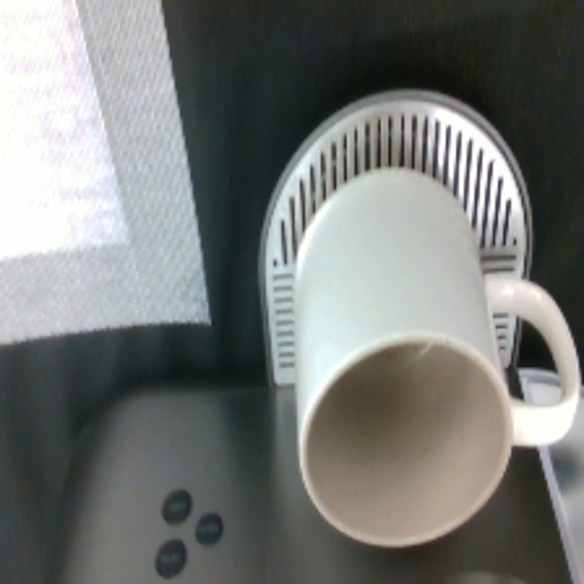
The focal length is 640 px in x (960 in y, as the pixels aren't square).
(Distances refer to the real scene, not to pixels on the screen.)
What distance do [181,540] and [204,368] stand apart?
90 mm

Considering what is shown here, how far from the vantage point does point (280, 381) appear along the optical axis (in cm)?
39.6

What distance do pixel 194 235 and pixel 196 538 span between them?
114 mm

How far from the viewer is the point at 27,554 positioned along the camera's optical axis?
496mm

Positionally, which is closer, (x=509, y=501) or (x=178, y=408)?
(x=509, y=501)

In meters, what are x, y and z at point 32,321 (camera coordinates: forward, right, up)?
(0.403, -0.168, -0.012)

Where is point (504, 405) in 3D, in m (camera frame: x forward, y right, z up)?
(0.278, 0.088, -0.033)

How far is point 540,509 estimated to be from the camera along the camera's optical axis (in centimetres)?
33.7

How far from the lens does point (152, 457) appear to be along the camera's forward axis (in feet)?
1.229

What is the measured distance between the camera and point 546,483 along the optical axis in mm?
346

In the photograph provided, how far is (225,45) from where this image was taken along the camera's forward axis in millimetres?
326

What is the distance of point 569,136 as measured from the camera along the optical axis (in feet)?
1.141

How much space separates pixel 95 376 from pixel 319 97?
7.75 inches

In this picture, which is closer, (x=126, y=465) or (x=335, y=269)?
(x=335, y=269)

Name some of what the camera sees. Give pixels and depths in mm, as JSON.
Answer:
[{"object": "mug", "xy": [405, 408], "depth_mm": 356}, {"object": "slotted drip tray", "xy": [379, 139], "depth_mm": 322}]

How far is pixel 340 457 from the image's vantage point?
1.083 feet

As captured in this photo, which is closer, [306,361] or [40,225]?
[306,361]

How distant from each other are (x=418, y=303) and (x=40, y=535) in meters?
0.349
